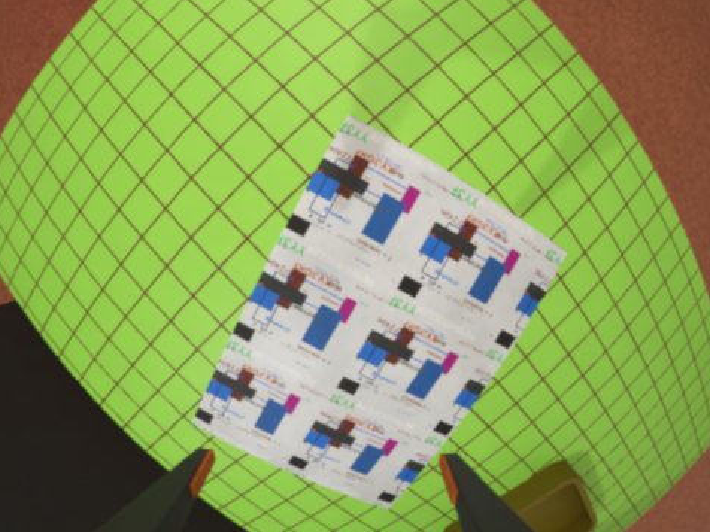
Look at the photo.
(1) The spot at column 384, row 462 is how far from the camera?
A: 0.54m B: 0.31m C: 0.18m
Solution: B: 0.31m
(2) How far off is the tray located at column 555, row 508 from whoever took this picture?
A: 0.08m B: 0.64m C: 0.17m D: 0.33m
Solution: D: 0.33m
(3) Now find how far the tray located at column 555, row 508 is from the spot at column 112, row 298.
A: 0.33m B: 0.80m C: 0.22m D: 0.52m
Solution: D: 0.52m
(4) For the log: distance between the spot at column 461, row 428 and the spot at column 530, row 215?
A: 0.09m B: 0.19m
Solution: B: 0.19m
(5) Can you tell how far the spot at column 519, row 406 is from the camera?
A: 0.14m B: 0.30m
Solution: B: 0.30m
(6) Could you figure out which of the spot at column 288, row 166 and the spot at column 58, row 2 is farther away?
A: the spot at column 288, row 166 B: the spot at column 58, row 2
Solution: B: the spot at column 58, row 2
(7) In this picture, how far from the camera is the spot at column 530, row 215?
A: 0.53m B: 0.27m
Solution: B: 0.27m
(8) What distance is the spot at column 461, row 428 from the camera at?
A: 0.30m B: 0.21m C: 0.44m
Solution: A: 0.30m
